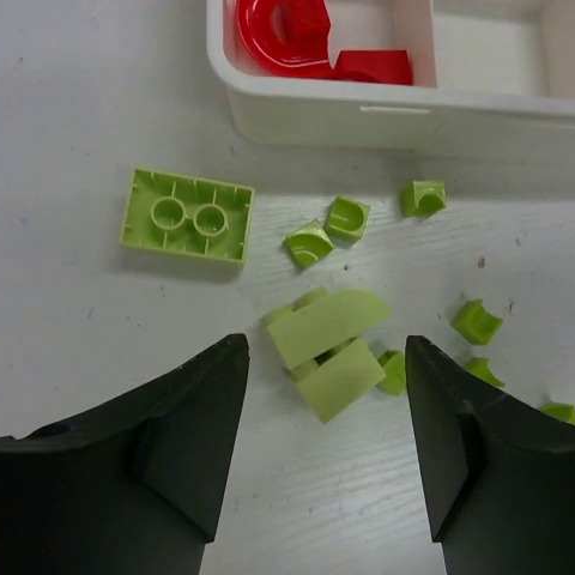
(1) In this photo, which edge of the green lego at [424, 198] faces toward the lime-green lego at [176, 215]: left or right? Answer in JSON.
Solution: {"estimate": "left"}
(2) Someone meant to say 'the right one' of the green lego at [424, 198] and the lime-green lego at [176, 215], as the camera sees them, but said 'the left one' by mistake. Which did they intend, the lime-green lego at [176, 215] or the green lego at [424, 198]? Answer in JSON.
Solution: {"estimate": "the green lego"}
